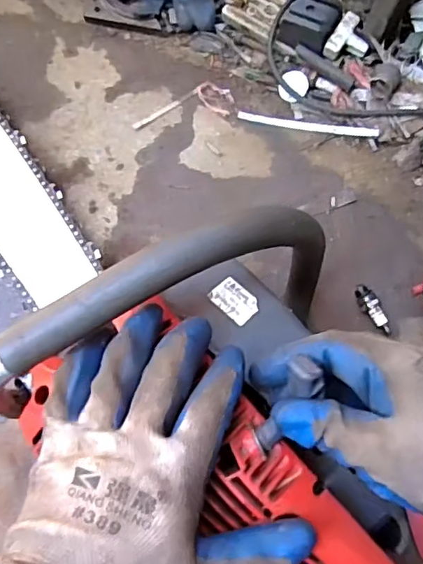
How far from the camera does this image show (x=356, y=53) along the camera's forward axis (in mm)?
544

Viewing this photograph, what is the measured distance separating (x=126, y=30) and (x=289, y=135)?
0.209m

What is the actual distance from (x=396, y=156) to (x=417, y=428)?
358 mm

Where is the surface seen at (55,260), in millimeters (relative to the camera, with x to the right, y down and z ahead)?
(-139, -19, 487)

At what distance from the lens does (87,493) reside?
24.6 cm

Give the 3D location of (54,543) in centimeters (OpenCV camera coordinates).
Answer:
(-6.6, 11.1, 23.3)

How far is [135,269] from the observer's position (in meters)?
0.280

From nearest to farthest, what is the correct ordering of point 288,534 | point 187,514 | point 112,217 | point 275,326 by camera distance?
point 187,514, point 288,534, point 275,326, point 112,217

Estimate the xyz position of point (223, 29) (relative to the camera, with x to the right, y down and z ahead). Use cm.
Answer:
(1.3, -26.7, 57.2)

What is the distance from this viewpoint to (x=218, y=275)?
378 mm

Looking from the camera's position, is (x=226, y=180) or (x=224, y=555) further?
(x=226, y=180)

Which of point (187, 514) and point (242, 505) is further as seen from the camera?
point (242, 505)

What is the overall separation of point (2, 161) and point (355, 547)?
43.3cm

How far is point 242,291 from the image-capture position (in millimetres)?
375

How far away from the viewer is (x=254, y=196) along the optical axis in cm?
54.0

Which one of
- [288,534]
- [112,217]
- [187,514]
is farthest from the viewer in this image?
[112,217]

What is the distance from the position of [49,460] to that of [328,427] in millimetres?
139

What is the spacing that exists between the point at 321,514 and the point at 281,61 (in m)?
0.443

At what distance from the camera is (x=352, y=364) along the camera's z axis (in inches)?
11.20

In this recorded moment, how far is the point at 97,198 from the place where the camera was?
53.5cm

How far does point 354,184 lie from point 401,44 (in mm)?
154

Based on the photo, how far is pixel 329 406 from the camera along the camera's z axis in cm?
28.6

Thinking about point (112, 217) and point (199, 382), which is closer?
point (199, 382)
